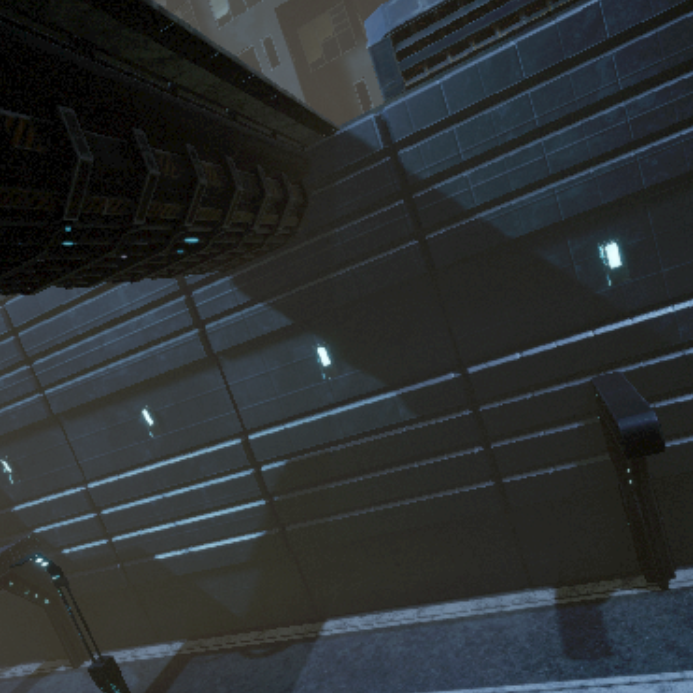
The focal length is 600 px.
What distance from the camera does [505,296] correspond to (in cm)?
1423

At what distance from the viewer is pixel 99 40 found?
7.23 m

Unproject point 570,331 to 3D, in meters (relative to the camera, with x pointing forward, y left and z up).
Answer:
(14.22, -4.91, 0.19)

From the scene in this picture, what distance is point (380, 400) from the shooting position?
15.0 meters

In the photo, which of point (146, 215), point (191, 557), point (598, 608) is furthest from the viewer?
point (191, 557)

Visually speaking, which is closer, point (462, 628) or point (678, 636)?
point (678, 636)

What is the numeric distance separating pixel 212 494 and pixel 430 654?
7.34 metres

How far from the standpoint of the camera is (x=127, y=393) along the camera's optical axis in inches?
668

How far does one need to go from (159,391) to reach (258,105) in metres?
8.57

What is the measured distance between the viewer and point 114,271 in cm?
933

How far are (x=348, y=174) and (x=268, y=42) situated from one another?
1739 cm

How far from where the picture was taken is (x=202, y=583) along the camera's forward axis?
57.1 ft

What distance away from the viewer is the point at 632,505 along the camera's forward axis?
13726 mm

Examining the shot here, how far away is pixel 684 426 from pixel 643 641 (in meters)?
4.61

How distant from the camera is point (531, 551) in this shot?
14.9 metres

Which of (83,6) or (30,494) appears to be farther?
(30,494)

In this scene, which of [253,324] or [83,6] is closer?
[83,6]

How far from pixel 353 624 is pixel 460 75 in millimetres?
13458

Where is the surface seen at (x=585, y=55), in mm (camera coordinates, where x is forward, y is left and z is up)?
(13167, -4455, 5388)

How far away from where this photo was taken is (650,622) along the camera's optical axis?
40.8ft

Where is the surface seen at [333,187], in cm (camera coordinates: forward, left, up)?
(1454, 39, 349)

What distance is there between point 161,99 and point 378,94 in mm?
22962

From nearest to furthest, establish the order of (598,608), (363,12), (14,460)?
(598,608), (14,460), (363,12)
